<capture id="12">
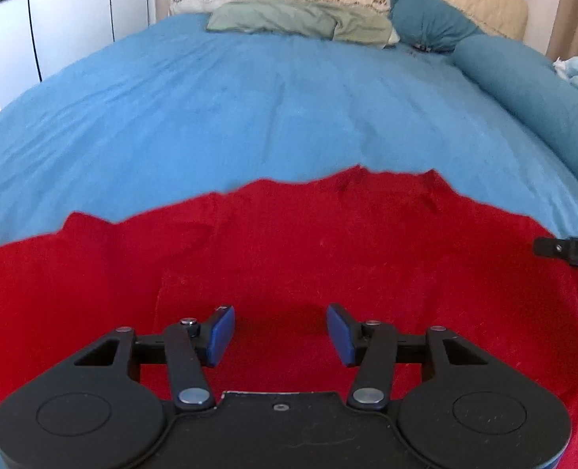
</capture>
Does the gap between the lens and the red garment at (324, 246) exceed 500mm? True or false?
False.
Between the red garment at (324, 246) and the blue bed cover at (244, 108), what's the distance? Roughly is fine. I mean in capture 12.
Around 235mm.
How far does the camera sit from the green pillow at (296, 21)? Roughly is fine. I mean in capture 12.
Around 769mm.
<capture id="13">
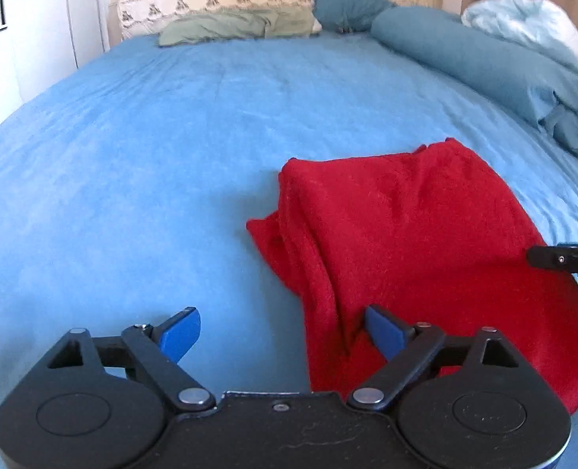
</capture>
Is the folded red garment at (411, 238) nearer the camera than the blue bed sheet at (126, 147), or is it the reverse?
The folded red garment.
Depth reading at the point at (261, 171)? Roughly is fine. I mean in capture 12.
Around 255mm.
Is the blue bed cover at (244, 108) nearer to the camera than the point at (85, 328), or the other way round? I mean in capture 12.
The point at (85, 328).
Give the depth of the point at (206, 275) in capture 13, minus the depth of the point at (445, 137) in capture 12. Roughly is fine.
-190mm.
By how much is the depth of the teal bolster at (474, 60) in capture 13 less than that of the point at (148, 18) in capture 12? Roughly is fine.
567mm.
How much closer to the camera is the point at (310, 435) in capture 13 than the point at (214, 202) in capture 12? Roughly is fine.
168mm.
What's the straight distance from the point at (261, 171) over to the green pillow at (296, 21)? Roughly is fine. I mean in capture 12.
Around 816mm.
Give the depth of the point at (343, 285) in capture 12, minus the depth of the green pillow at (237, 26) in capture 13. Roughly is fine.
-737mm.
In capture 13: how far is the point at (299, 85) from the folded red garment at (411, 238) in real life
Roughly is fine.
Around 396mm.
